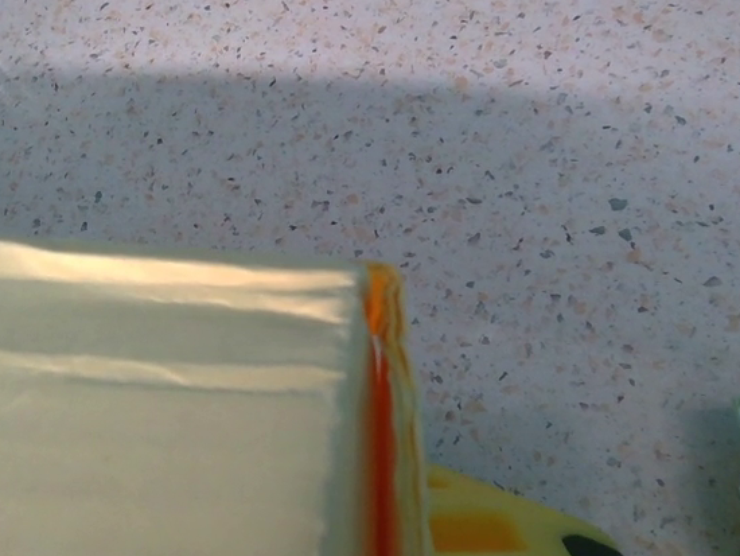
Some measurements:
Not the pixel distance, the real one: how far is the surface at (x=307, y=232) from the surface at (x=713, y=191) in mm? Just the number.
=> 111
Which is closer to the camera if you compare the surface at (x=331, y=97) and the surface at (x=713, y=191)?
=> surface at (x=713, y=191)
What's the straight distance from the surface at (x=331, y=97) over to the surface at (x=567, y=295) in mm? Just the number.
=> 98
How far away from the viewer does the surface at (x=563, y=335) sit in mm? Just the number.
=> 133
